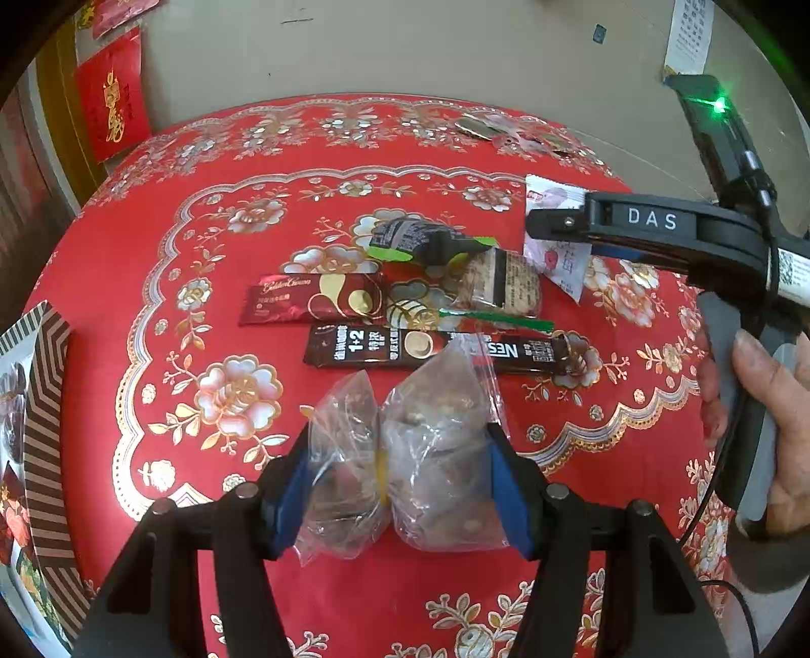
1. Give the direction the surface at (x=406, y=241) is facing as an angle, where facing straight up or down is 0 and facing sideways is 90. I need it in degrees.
44
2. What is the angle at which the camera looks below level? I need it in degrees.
57
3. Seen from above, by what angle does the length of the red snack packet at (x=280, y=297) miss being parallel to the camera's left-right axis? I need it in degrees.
3
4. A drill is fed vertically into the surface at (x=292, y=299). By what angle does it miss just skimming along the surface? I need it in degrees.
74
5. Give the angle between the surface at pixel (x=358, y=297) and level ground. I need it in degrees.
15
